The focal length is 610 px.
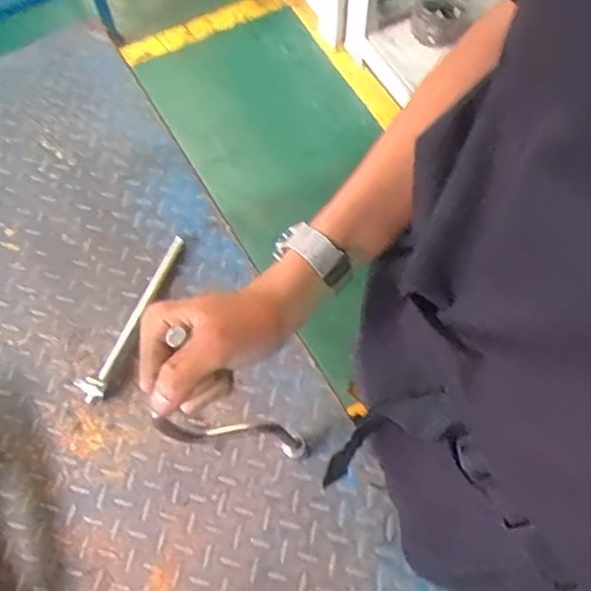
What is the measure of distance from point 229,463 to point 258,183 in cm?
104.3

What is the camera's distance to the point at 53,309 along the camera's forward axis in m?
0.790

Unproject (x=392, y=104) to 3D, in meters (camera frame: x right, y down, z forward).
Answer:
(0.276, -0.541, 1.725)

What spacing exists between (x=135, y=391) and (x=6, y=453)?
0.172 m

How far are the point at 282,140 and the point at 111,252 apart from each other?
1010 mm

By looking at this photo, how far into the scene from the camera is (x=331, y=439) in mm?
729

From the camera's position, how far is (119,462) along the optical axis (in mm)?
721

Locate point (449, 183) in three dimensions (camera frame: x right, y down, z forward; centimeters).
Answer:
(8.5, -6.2, 33.7)

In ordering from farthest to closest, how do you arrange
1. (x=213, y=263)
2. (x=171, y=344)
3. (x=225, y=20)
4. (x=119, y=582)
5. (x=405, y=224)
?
(x=225, y=20) > (x=213, y=263) > (x=119, y=582) > (x=405, y=224) > (x=171, y=344)

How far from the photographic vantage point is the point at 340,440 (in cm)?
72.7

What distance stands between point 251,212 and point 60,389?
904 millimetres

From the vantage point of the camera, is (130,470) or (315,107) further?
(315,107)

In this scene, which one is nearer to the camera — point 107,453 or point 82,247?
point 107,453

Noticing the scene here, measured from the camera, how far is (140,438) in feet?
2.393

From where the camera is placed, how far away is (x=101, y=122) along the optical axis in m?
0.874

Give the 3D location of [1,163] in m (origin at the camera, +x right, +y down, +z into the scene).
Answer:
(-0.421, -0.190, 0.873)

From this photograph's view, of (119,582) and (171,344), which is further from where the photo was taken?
(119,582)

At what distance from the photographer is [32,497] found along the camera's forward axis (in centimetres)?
70.6

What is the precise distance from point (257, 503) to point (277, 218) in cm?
103.5

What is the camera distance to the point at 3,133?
875 millimetres

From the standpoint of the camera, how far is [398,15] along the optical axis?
5.406 feet

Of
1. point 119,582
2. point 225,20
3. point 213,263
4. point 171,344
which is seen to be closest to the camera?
point 171,344

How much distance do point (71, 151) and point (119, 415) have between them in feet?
1.264
